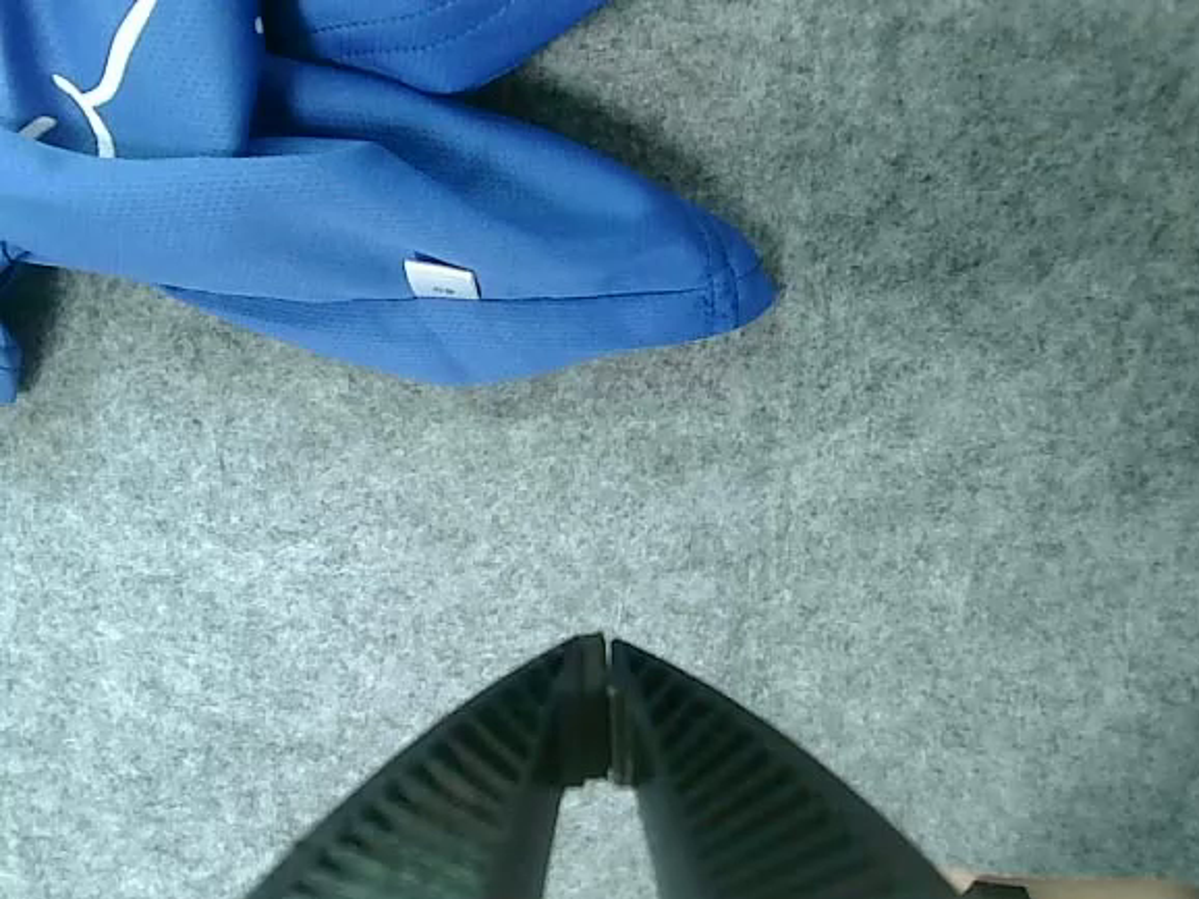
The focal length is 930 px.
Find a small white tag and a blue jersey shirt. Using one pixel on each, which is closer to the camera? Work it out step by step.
Small white tag: pixel (430, 279), depth ≈ 19.3 cm
Blue jersey shirt: pixel (274, 165), depth ≈ 17.2 cm
Compare the depths: 17.2 < 19.3
Closer to the camera: blue jersey shirt
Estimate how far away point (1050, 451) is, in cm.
22.1
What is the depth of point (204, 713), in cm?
26.4
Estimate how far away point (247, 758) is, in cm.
26.6
